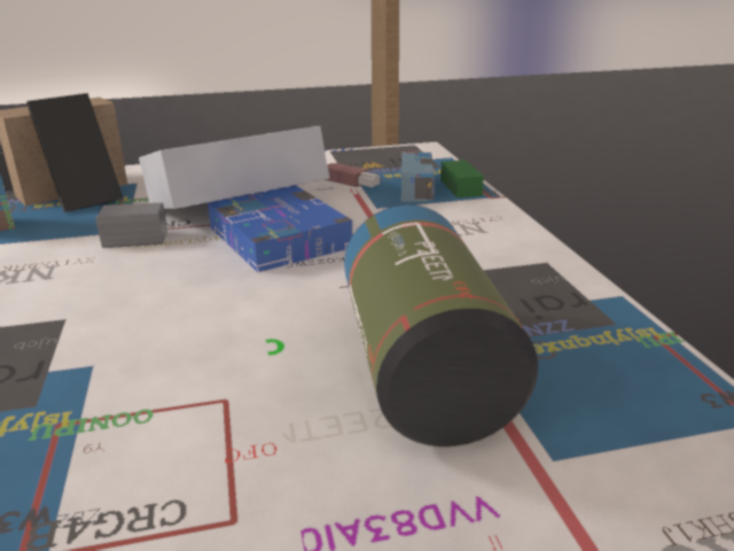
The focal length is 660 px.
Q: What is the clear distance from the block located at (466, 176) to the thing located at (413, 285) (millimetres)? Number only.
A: 185
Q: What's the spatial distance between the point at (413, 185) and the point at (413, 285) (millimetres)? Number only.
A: 275
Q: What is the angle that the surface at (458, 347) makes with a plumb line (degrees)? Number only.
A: 0
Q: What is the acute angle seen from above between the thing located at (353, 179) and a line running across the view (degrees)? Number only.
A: 36
